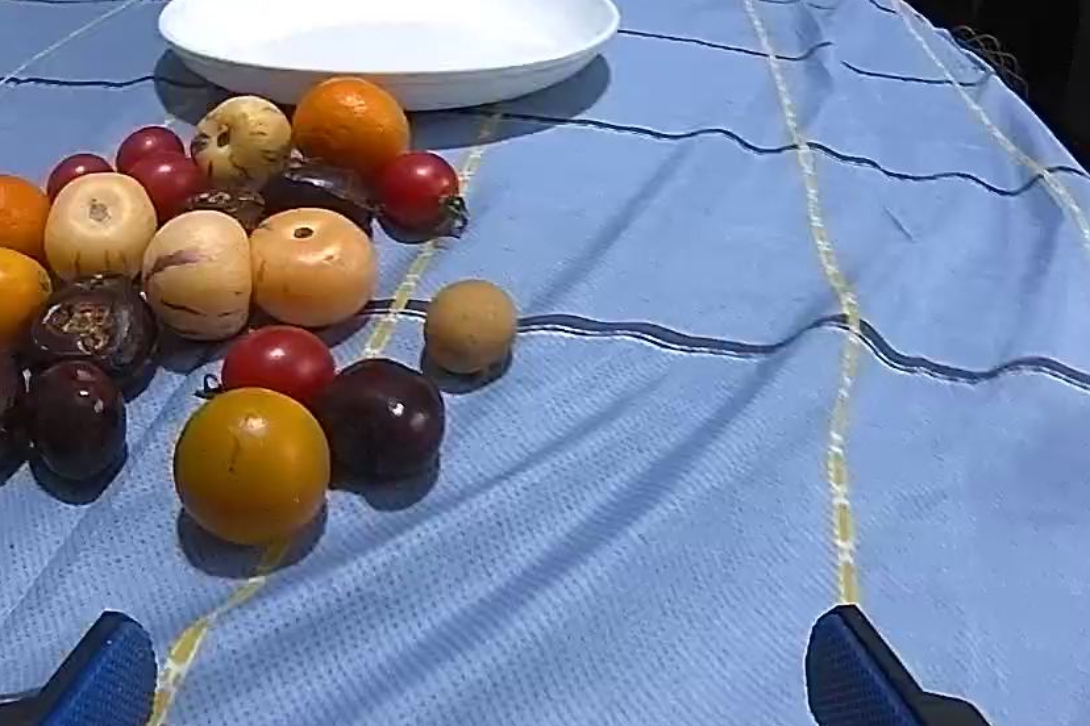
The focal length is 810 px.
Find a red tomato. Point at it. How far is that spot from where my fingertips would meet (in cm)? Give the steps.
Where the fingertips would meet: pixel (492, 612), depth: about 12.9 cm
Red tomato: pixel (286, 362), depth: about 21.2 cm
Forward = object depth - fingertip depth = 21.2 - 12.9 = 8.3 cm
Right of the fingertips: about -5.4 cm
Down from the fingertips: about -4.4 cm
Straight-line distance = sqrt(forward^2 + right^2 + down^2) = sqrt(8.3^2 + (-5.4)^2 + (-4.4)^2) = 10.8 cm
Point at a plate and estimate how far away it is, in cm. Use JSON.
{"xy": [448, 29], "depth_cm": 46.7}
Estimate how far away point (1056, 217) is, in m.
0.329
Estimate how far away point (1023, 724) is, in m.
0.157
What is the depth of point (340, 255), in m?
0.245
